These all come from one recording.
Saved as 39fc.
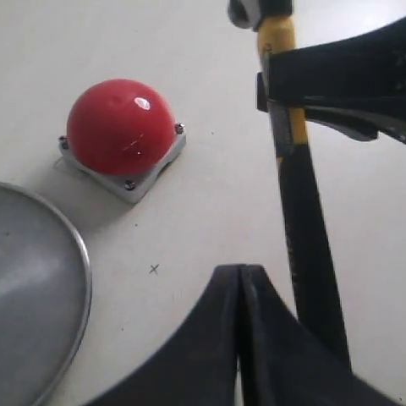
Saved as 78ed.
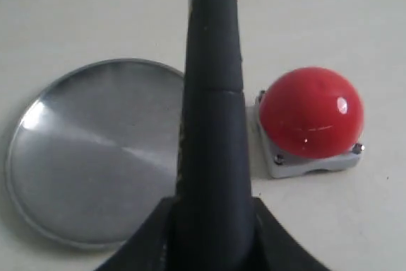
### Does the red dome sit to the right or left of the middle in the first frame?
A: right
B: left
B

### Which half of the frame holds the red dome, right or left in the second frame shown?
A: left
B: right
B

